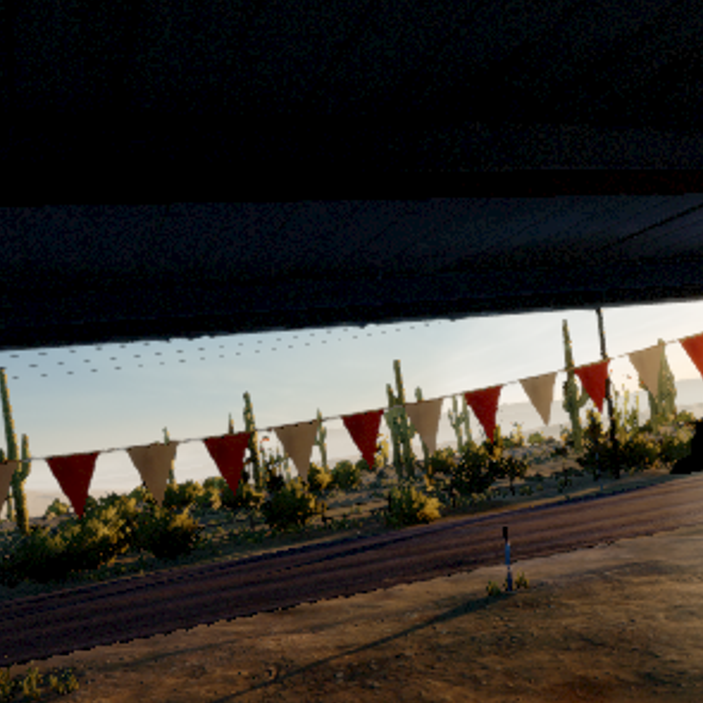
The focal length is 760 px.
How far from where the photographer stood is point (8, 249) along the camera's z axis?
3.88 meters

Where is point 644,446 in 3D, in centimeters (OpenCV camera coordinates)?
(1263, 441, 3441)

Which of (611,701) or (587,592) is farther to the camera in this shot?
(587,592)

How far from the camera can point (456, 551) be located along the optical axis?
1736 cm

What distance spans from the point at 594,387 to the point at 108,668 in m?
8.23

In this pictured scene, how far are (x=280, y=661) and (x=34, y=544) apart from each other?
14.5m

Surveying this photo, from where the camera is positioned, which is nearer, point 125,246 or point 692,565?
point 125,246

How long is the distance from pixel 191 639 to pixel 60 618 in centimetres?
486

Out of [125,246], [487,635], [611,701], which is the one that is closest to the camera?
[125,246]

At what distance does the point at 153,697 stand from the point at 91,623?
5.53 m

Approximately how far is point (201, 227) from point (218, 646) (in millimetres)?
8788

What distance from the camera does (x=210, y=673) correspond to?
9.81m

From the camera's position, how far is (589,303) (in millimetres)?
6429

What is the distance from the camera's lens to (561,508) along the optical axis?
926 inches

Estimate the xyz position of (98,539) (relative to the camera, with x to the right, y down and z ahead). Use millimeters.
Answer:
(-7950, 5893, 22617)

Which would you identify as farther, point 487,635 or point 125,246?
point 487,635

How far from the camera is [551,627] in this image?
1036cm

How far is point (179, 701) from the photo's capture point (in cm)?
877

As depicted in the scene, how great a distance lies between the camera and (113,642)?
12.0m

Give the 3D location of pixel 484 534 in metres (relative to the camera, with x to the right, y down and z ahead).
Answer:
(3.41, 4.84, 19.66)

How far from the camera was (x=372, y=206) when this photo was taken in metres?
4.16

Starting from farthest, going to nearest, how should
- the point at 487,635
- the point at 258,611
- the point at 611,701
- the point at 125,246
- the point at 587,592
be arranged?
1. the point at 258,611
2. the point at 587,592
3. the point at 487,635
4. the point at 611,701
5. the point at 125,246

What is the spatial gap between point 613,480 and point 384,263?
93.4 ft
